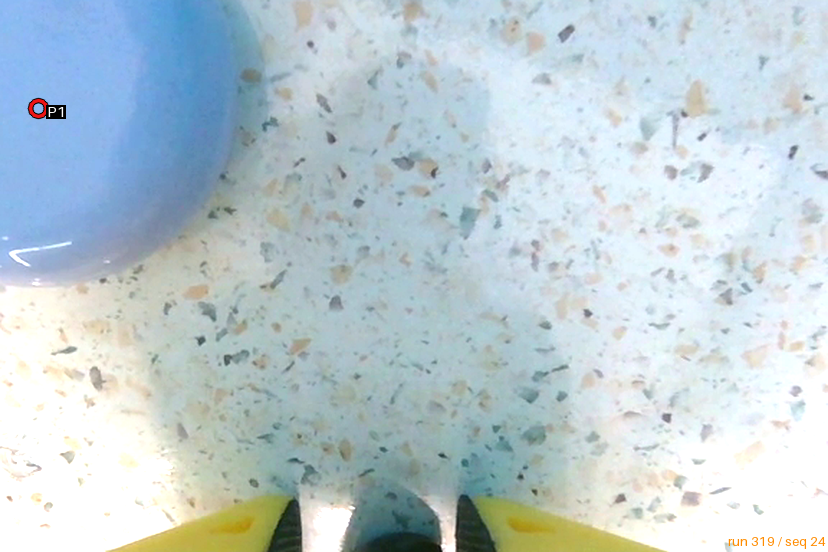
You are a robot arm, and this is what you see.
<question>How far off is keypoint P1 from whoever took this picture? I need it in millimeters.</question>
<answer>58</answer>
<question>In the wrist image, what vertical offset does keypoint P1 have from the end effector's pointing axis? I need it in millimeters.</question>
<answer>up by 66</answer>
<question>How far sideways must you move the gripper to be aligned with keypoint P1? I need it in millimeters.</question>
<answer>left by 36</answer>
